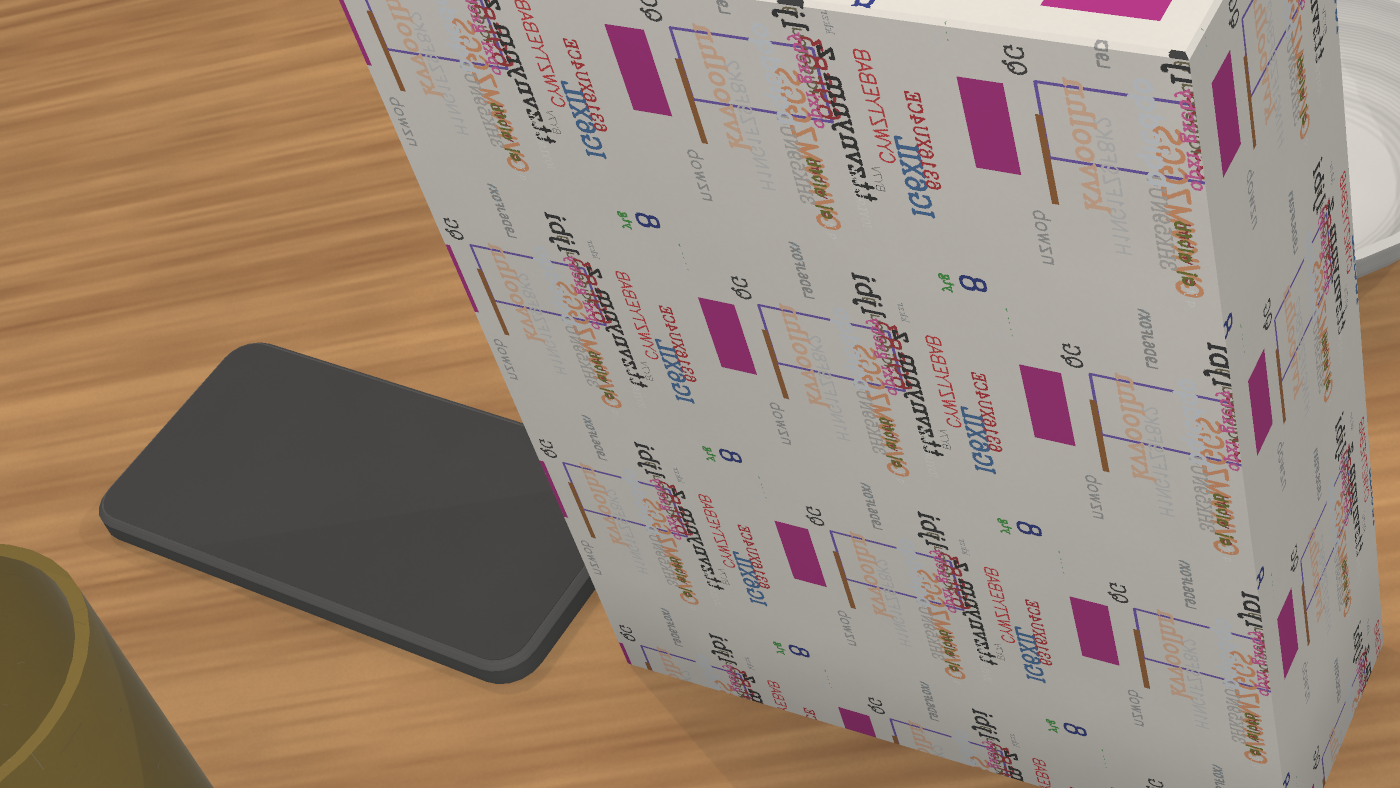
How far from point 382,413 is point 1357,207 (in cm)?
25.0

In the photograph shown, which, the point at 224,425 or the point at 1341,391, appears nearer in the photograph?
the point at 1341,391

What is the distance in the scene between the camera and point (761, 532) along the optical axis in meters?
0.49

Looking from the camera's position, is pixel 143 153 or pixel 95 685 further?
pixel 143 153

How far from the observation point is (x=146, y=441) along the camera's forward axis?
0.66 meters

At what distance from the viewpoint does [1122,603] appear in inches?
17.61

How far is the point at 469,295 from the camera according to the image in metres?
0.48

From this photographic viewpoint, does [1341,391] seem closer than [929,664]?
Yes

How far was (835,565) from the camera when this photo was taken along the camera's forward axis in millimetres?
486

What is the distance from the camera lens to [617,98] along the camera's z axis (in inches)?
16.10

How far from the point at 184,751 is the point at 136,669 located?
0.09 metres

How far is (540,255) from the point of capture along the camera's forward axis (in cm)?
45.5

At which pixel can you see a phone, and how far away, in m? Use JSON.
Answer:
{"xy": [361, 510], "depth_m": 0.606}

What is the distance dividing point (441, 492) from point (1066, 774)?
0.590 feet

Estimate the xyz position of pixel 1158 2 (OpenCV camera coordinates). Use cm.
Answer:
(6.6, -5.6, 35.0)

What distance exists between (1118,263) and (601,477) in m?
0.16

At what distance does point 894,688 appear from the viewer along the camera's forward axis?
51.1 centimetres

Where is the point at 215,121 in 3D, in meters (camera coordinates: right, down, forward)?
(-0.148, -0.083, 0.748)
